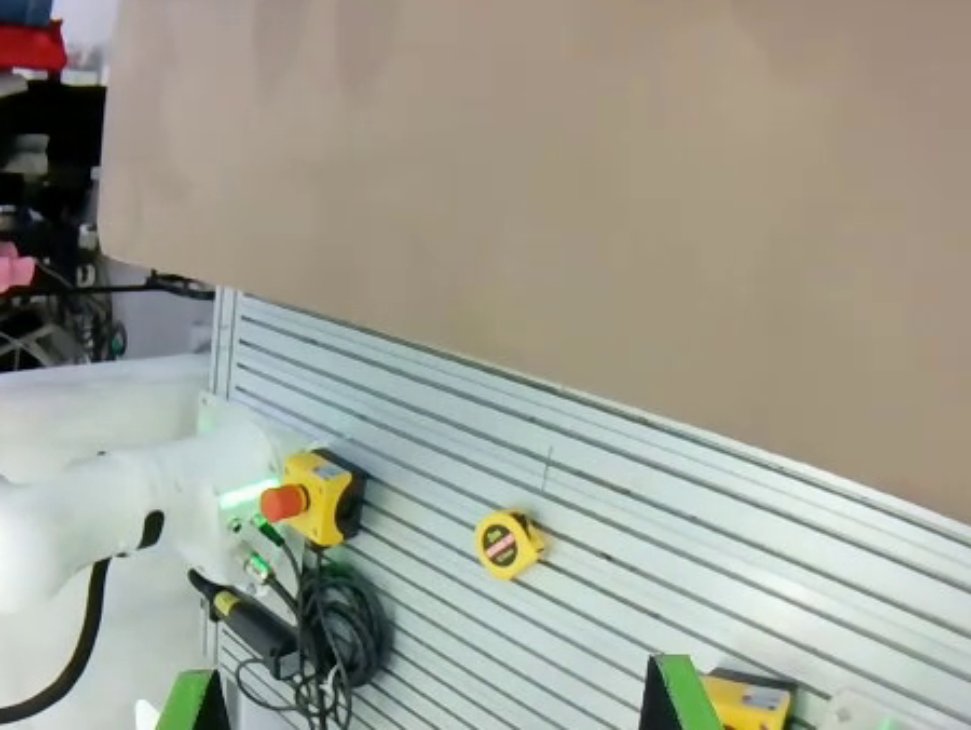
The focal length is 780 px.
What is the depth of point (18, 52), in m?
1.395
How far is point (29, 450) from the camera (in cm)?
176.0
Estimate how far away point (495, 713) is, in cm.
75.7
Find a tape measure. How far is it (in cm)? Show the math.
Pixel: (505, 538)
Edge pixels: (487, 515), (524, 568)
Span in the image = sqrt((524 - 487)^2 + (568 - 515)^2) = 65 px
Actual span ≈ 5.8 cm
Distance = focal length * actual span / span in the image = 780 * 5.8 / 65 = 69.6 cm
